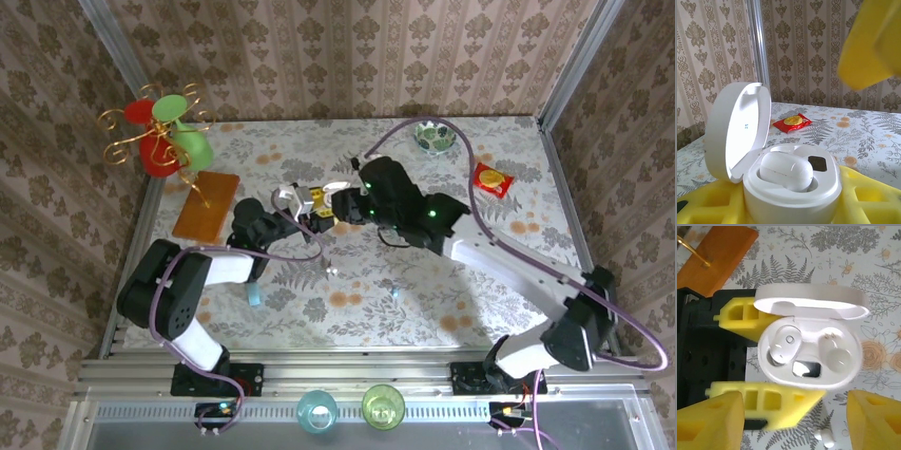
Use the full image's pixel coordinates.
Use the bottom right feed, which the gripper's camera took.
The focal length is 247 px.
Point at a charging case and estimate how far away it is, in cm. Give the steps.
Pixel: (809, 373)
Edges: (762, 333), (858, 339)
Apparent span = sqrt((858 - 762)^2 + (339 - 333)^2) = 96 px
Physical span ≈ 5.5 cm
Distance from the camera = focal length * physical span / apparent span = 247 * 5.5 / 96 = 14.2 cm
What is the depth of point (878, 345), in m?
0.336
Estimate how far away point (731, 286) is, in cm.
48.3
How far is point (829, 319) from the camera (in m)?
0.142
